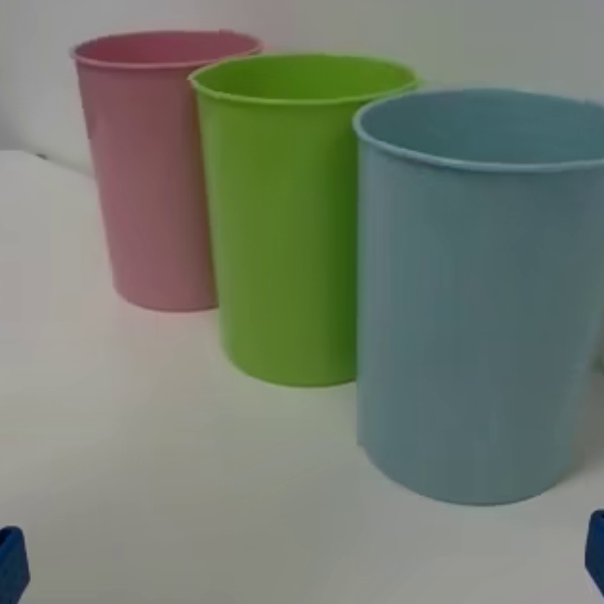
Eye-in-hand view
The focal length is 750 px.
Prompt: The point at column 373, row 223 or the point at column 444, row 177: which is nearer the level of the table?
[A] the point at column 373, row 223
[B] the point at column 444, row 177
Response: A

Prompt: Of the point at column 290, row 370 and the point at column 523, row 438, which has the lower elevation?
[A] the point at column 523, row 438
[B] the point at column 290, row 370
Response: B

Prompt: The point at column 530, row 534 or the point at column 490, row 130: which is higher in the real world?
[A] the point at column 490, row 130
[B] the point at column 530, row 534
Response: A

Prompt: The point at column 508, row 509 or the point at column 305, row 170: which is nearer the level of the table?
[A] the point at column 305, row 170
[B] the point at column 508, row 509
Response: B

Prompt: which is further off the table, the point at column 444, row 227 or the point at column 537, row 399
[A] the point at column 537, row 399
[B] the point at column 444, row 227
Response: B

